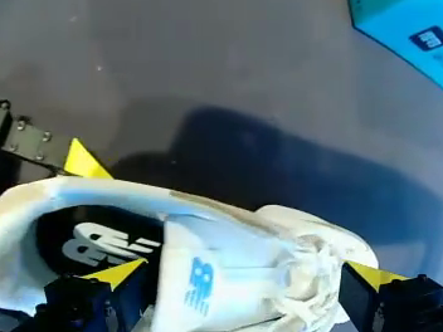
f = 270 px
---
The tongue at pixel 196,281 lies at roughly 106 mm from the camera.
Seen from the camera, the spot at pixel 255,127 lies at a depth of 232 mm.
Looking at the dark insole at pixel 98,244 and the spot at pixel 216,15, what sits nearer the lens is the dark insole at pixel 98,244.
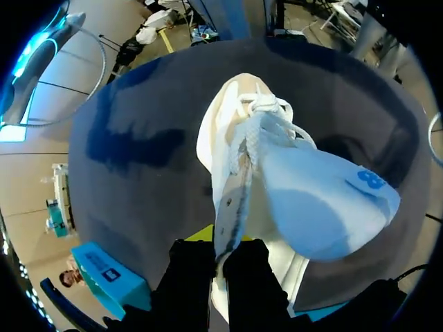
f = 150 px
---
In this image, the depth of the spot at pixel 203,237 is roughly 94 mm.
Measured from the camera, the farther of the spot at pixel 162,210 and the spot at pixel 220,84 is the spot at pixel 162,210.
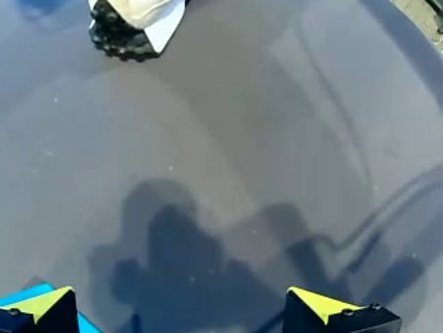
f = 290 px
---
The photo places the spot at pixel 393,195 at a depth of 310 mm.
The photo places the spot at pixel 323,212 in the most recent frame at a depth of 291 mm.
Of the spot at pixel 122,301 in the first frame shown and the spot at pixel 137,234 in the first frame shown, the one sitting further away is the spot at pixel 137,234 in the first frame shown.
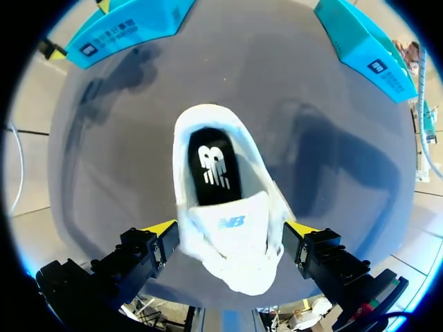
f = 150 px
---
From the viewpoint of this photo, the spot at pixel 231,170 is 176 mm away.
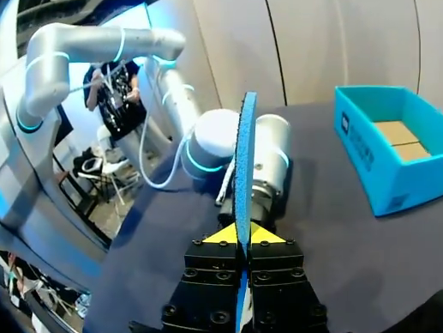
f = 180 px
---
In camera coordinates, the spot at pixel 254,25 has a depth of 1108 mm.
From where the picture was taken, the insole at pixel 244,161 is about 91 mm away.
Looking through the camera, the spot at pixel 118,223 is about 1623 mm away.
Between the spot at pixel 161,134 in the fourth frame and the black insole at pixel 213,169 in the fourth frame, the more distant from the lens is the spot at pixel 161,134 in the fourth frame.
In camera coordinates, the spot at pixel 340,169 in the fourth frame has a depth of 226 mm.
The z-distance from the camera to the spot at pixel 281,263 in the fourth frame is 231 mm.
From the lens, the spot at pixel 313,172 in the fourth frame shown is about 225 mm away.
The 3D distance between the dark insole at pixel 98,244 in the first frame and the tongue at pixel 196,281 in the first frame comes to 76 mm.
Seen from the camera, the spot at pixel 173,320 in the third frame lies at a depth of 247 mm.
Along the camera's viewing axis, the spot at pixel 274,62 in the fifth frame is 1263 mm out.
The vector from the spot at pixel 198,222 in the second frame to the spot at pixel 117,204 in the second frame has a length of 260 mm.
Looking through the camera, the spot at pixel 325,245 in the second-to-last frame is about 65 mm away.
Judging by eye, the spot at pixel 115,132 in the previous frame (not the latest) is 209 mm from the camera.
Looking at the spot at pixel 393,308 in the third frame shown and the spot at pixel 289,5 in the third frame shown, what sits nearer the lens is the spot at pixel 393,308 in the third frame shown.
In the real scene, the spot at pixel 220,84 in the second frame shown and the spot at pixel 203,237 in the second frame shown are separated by 250 mm, point to point.
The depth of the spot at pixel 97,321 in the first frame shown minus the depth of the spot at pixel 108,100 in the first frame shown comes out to -127 mm.
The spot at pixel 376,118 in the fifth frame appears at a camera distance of 436 mm.
